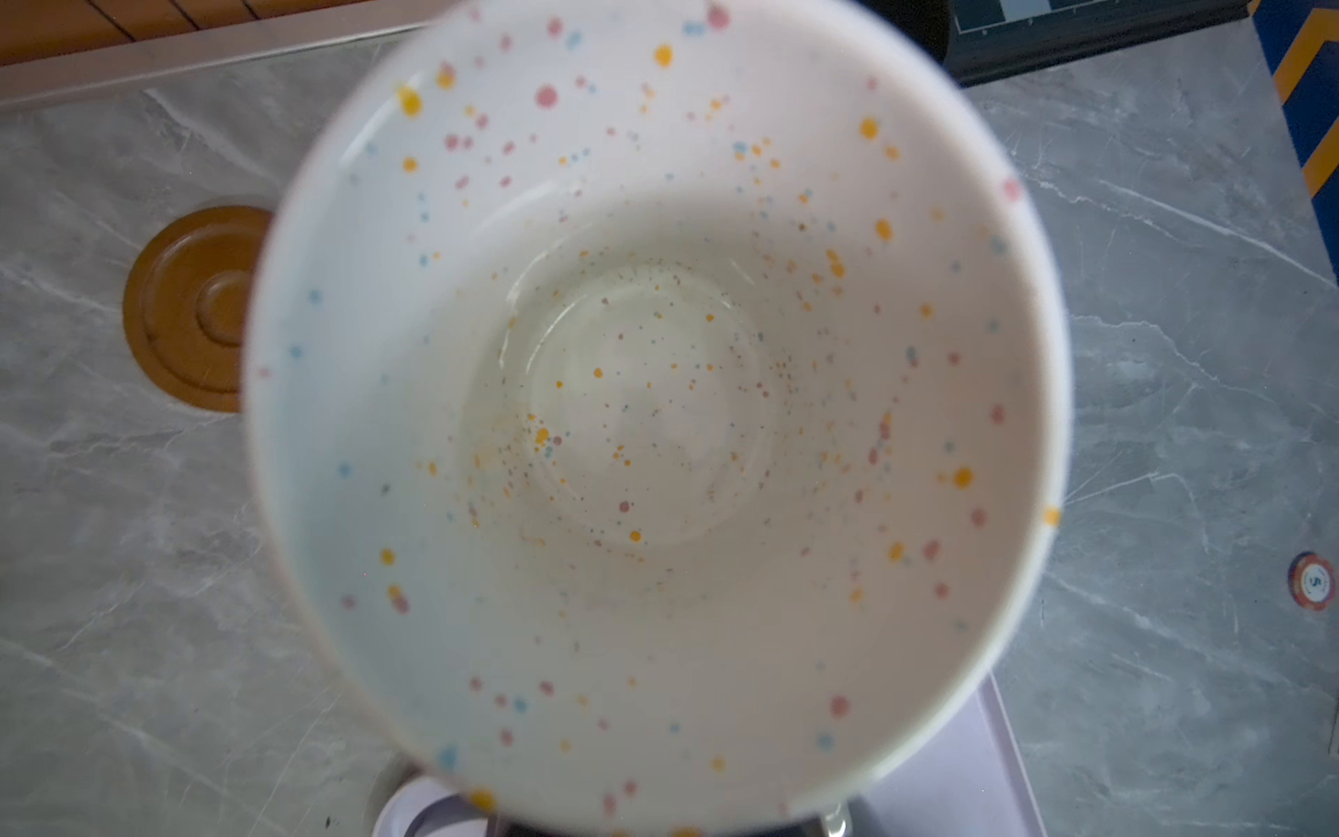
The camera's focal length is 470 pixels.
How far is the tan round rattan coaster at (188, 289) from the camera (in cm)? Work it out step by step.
Actual size ~ 10.0 cm
Edges: (174, 396), (205, 209)
Size in the image = sqrt((205 - 174)**2 + (396 - 209)**2) = 190 px
Depth = focal length * actual size / size in the image = 470 * 10.0 / 190 = 24.7 cm
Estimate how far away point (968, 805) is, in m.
0.311
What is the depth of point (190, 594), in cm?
26.4
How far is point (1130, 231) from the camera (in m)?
0.356
